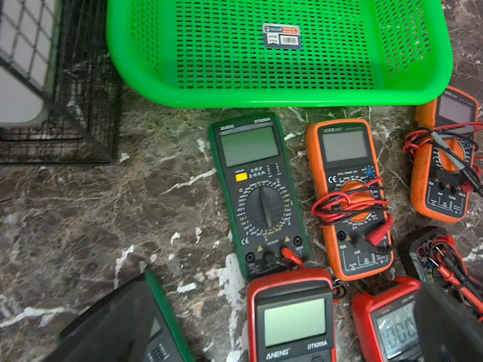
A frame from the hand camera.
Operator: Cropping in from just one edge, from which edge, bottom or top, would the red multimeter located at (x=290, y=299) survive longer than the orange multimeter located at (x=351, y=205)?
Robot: top
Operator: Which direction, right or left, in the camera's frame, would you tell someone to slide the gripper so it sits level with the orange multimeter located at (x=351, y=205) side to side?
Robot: right
